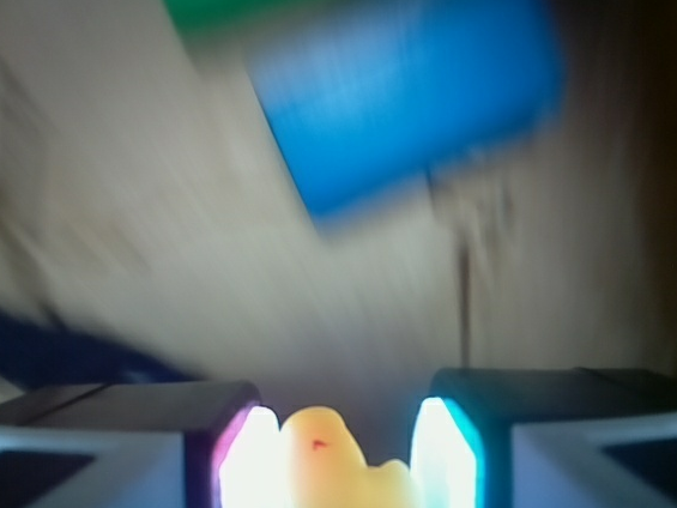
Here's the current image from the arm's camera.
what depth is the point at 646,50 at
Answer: 3.7 inches
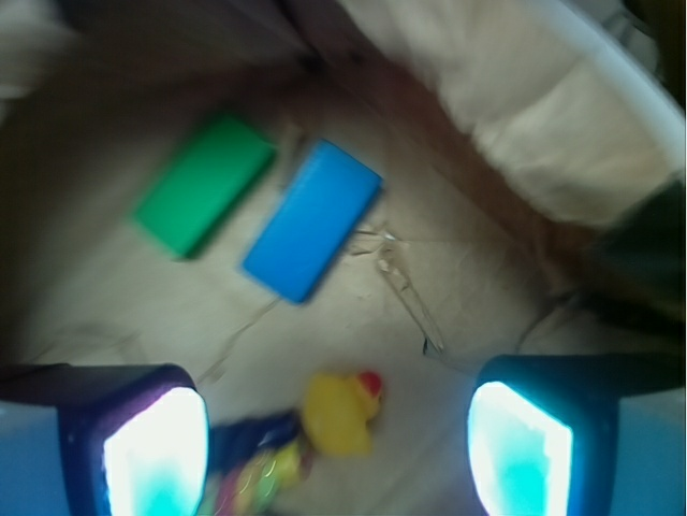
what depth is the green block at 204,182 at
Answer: 5.7 inches
